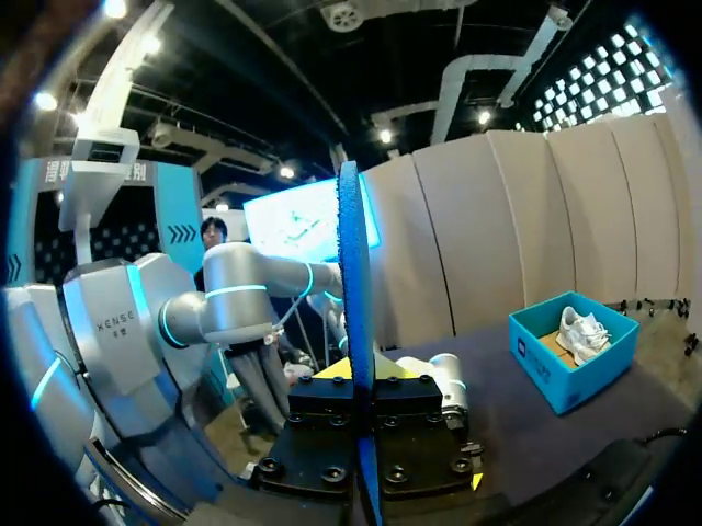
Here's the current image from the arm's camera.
Quick check: how far is pixel (x=307, y=121) from pixel (x=293, y=123), in cm? Roughly is fine. Spell it out. Answer: thirty-one centimetres
Quick check: how far is pixel (x=476, y=151) from pixel (x=289, y=101), in cm? Roughly is fine. Spell it out. Answer: three hundred sixty-six centimetres
Quick check: how far is pixel (x=312, y=81) from pixel (x=396, y=107), in cm? Roughly is fine. Spell it out. Answer: one hundred eighty-seven centimetres
Which is farther from the spot the photo was taken from, pixel (x=217, y=331) or pixel (x=476, y=151)? Answer: pixel (x=476, y=151)
Along the viewing direction, how far away is pixel (x=307, y=121), in cm? Roughly is fine. Spell it out. Answer: four hundred two centimetres
Tell me by how much pixel (x=396, y=107) is farther from the camera than pixel (x=312, y=81). Give it in cm. Roughly is fine. Spell it out. Answer: ninety-nine centimetres
